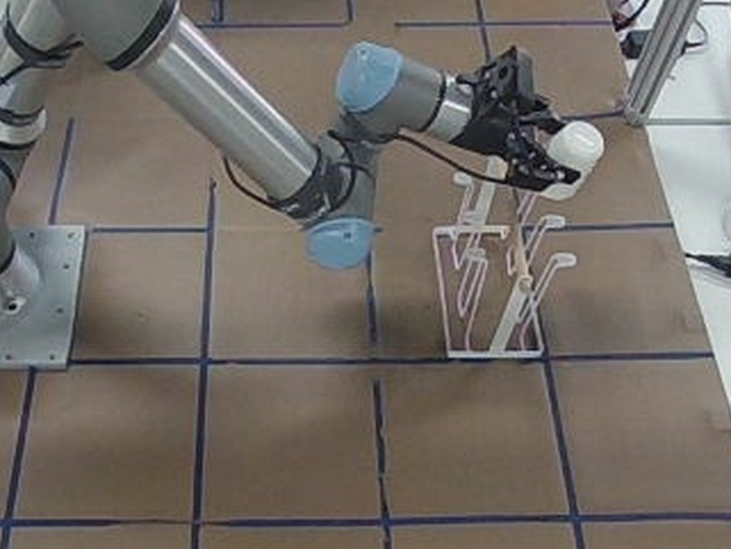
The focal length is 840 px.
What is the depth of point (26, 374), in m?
1.18
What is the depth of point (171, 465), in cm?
110.4
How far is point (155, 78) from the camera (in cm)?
81.8
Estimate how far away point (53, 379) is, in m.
1.17
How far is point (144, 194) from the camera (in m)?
1.34
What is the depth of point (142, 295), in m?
1.24
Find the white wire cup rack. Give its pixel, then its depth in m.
(488, 310), 1.207 m
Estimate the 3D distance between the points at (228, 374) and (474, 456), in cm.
35.2
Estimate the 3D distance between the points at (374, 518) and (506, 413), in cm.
24.1
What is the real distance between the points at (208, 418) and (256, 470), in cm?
10.4
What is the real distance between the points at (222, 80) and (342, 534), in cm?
54.9
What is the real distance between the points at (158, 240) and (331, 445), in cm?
43.8
